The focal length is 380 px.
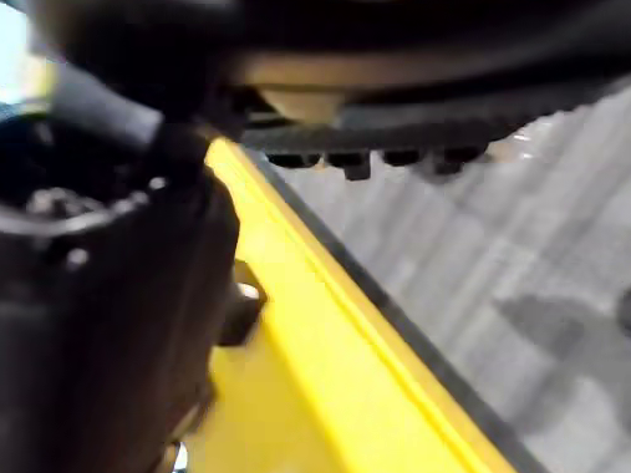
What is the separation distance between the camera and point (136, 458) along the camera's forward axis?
68mm

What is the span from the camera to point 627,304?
0.492 metres

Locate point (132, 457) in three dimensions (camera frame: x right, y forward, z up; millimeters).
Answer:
(-31, 67, -38)

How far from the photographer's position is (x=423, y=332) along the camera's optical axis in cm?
67.6

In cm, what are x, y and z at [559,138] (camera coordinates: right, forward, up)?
(38.5, 57.6, 15.4)

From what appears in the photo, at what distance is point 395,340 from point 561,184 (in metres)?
0.354

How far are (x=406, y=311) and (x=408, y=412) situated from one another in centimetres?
27.3

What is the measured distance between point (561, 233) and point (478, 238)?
0.402 feet

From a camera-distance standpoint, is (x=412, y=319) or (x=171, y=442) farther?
(x=412, y=319)

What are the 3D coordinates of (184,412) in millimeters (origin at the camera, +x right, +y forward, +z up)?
(-26, 77, -35)

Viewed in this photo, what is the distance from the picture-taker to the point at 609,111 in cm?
53.9

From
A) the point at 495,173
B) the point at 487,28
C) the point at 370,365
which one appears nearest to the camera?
the point at 487,28

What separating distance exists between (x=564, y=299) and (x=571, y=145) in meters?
0.237

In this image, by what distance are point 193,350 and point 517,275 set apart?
2.041 ft

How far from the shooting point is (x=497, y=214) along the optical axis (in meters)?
0.620

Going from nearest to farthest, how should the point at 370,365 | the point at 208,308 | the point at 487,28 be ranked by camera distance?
the point at 487,28 < the point at 208,308 < the point at 370,365

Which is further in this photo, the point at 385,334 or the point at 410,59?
the point at 385,334

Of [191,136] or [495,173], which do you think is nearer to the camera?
[191,136]

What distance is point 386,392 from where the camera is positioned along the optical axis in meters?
0.466

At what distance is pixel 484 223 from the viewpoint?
63.2 centimetres

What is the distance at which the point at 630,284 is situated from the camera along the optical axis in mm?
494

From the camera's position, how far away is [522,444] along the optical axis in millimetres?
551

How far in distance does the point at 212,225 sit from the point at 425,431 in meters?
0.455
